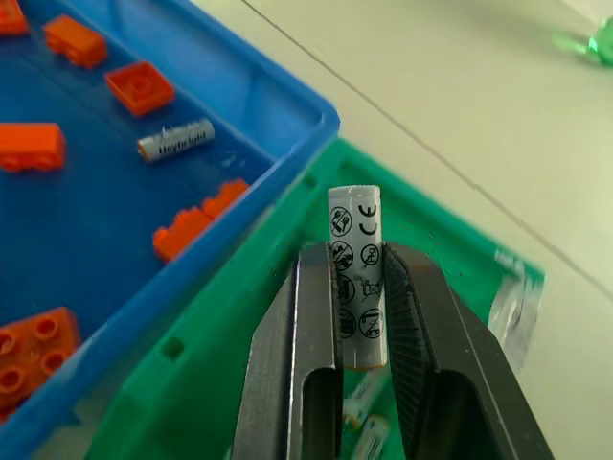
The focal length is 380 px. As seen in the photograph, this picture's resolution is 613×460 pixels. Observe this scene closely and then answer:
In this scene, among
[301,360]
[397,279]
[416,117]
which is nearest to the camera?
[301,360]

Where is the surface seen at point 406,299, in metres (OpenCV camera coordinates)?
(0.020, 0.013, 0.071)

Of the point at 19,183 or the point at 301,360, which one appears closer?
the point at 301,360

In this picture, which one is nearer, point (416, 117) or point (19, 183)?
point (19, 183)

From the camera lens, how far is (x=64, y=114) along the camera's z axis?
0.741ft

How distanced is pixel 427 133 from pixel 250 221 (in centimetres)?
20.5

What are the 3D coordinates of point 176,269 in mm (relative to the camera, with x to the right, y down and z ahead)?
(-48, 15, 144)

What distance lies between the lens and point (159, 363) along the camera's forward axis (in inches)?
4.68

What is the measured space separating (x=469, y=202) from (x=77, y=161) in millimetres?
267

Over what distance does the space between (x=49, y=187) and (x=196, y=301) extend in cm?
13.1

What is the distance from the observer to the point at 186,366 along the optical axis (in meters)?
0.123

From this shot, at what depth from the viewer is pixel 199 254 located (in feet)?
0.494

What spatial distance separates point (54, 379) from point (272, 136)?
169 millimetres

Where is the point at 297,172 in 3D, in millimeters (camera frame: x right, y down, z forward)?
(-3, -29, 194)

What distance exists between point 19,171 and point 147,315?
0.133 m

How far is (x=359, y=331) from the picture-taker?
9.5 cm

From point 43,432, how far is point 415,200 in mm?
161

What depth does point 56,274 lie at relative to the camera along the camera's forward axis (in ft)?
0.591

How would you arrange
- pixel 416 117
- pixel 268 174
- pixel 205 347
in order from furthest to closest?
pixel 416 117 > pixel 268 174 > pixel 205 347

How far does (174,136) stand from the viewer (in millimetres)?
224

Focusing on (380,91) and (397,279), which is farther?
(380,91)

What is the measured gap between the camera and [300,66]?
31.5 centimetres

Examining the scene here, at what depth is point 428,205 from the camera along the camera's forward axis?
0.571 feet
